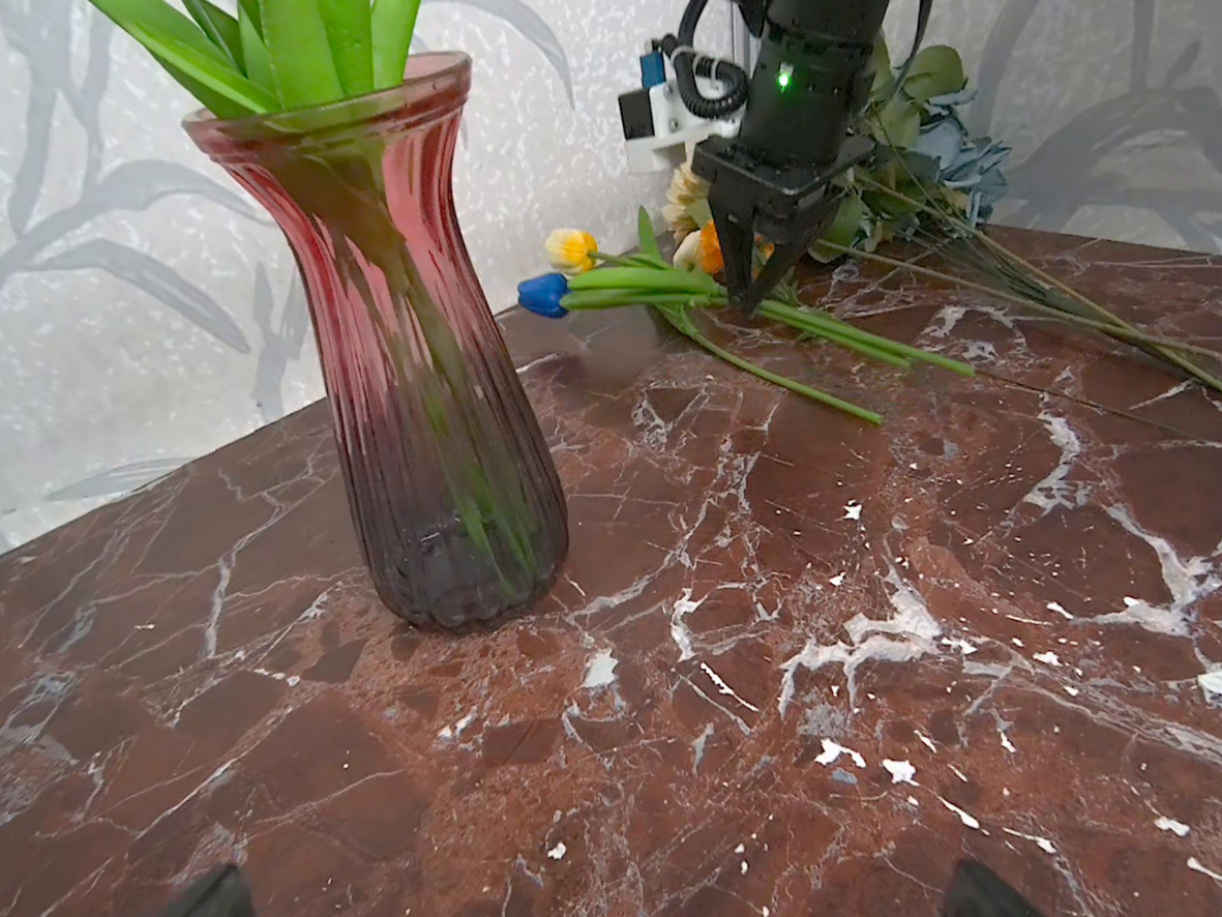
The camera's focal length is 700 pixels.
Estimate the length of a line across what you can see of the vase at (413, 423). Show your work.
Physical size ≈ 20.5 cm
Edges: (330, 105), (468, 628)
Size in the image = √((468 - 330)² + (628 - 105)²) = 541 px
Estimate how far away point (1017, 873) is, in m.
0.224
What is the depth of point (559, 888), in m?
0.243
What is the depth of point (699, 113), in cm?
40.2
